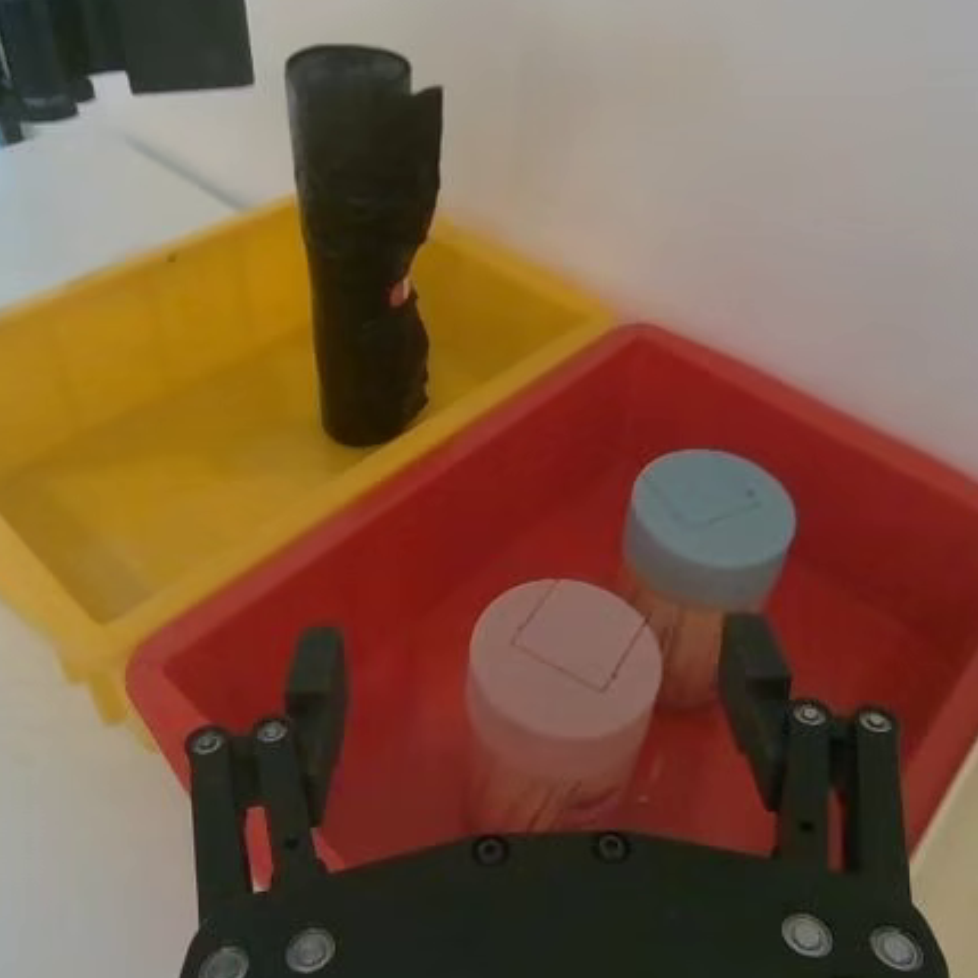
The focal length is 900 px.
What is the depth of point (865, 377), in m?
0.306
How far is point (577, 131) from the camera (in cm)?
35.3
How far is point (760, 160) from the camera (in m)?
0.299
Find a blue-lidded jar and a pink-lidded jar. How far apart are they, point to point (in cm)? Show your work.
Blue-lidded jar: pixel (710, 536), depth: about 23.7 cm
Pink-lidded jar: pixel (561, 685), depth: about 20.5 cm
Gap across the image: about 5.2 cm
Depth gap = 23.7 - 20.5 = 3.2 cm
Total distance = sqrt(gap across the image^2 + depth gap^2) = sqrt(5.2^2 + 3.2^2) = 6.1 cm
